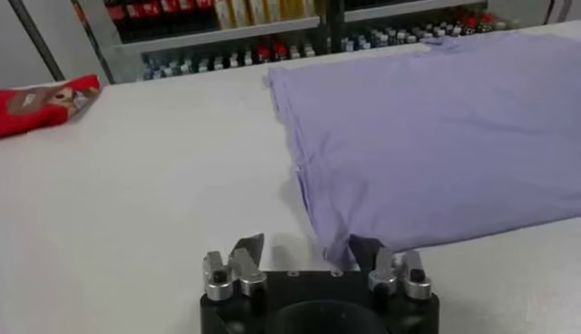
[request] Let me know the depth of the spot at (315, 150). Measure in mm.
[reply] About 351 millimeters from the camera.
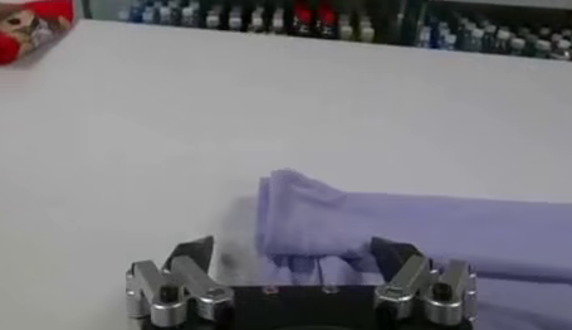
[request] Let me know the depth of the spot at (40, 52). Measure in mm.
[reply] About 459 millimeters from the camera.
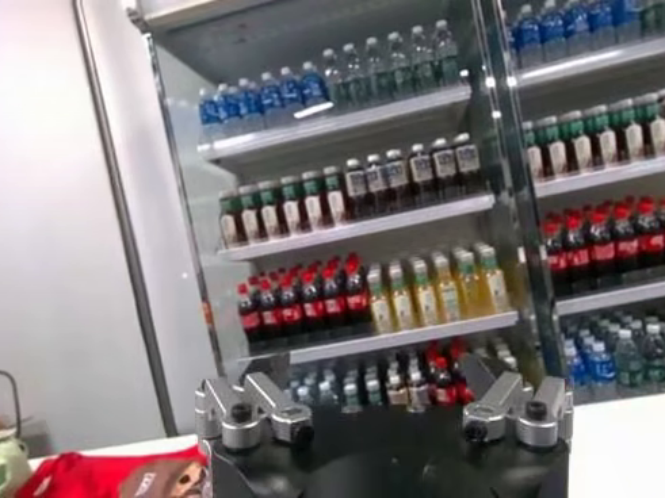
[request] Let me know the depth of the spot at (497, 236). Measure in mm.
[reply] About 1377 millimeters from the camera.
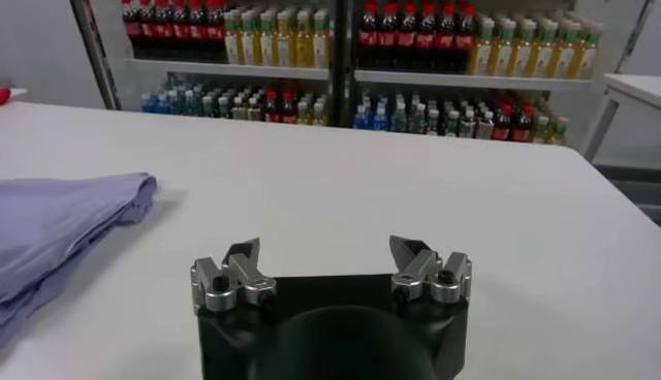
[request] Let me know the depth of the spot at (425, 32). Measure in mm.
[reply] About 1274 millimeters from the camera.
